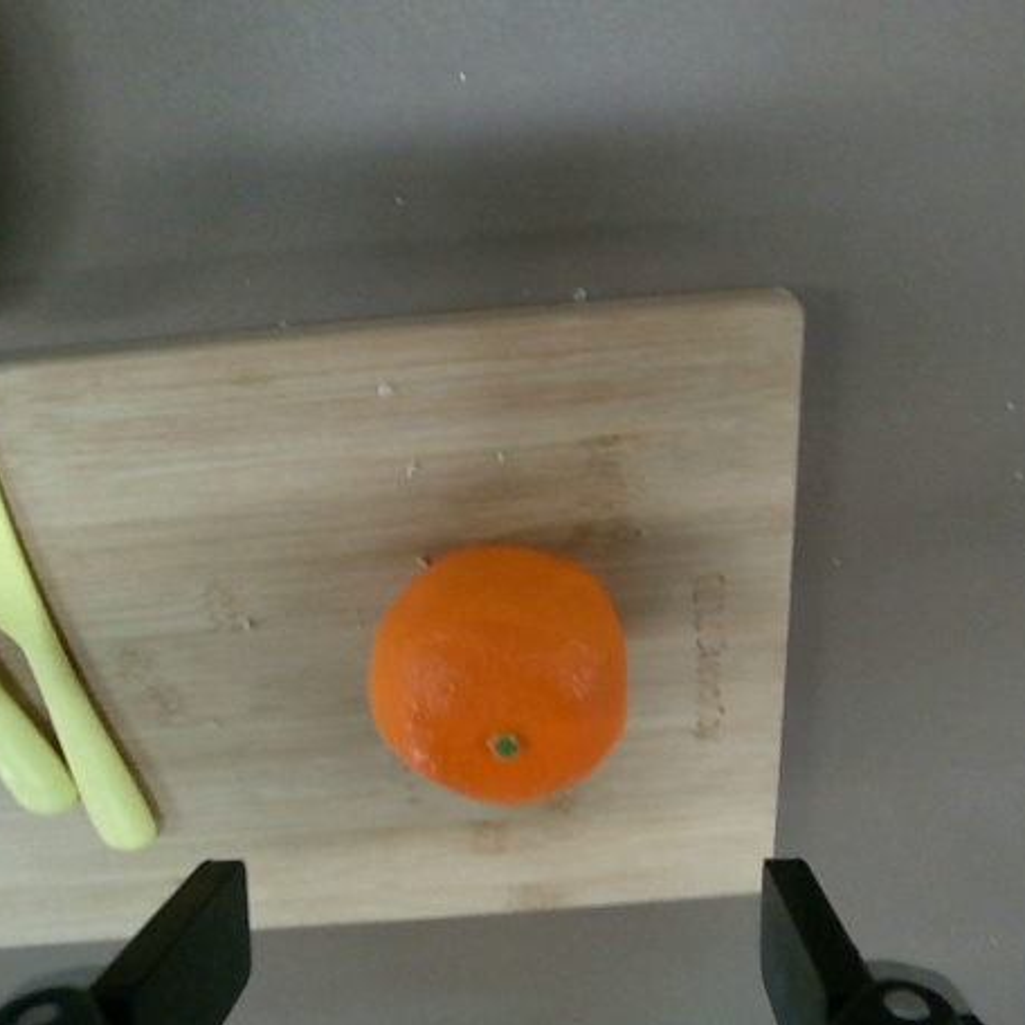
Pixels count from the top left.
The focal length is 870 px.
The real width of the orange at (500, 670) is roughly 71 mm.
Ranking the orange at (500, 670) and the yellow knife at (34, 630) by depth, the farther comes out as the yellow knife.
